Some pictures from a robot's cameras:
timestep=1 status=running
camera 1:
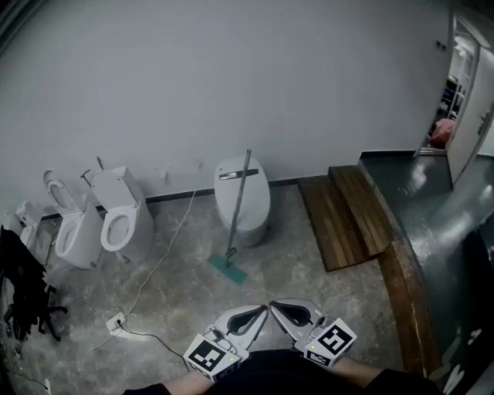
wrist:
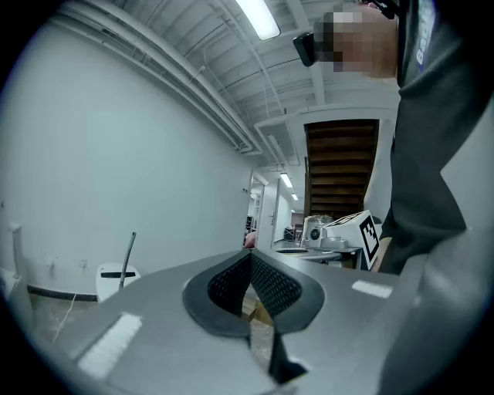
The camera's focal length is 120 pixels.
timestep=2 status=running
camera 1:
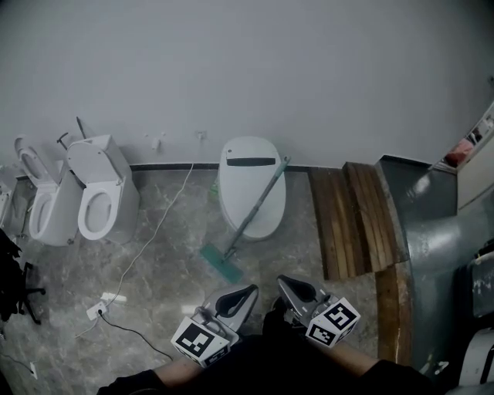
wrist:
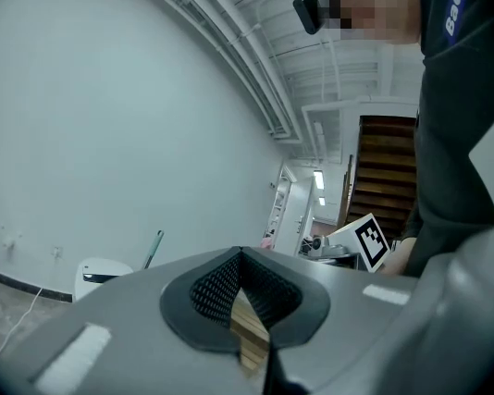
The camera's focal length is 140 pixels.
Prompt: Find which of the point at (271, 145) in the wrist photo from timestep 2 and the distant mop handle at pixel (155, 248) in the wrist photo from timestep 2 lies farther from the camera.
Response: Farther: the point at (271, 145) in the wrist photo from timestep 2

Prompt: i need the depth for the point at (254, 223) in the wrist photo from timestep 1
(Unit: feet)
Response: Looks like 13.0 ft.

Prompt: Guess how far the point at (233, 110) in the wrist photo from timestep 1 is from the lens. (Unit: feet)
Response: Close to 4.5 ft.

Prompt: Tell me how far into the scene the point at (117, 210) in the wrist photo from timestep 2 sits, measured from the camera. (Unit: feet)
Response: The depth is 2.3 ft.

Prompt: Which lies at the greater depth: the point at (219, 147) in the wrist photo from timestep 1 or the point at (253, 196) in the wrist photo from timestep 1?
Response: Looks like the point at (253, 196) in the wrist photo from timestep 1.

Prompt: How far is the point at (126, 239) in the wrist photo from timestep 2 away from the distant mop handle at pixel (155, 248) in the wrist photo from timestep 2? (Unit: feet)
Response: Best guess: 2.2 ft.

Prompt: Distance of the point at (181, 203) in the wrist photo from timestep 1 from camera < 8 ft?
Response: Yes.

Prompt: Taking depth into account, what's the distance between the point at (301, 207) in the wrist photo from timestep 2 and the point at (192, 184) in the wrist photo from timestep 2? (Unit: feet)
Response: About 7.3 ft apart.

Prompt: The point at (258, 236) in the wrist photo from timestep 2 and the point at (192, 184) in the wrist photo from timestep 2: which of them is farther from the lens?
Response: The more distant is the point at (258, 236) in the wrist photo from timestep 2.

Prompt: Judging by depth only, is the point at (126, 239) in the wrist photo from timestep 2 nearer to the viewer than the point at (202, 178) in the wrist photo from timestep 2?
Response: Yes.

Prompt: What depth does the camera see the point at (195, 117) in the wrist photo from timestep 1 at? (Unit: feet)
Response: Somewhere near 4.6 ft.

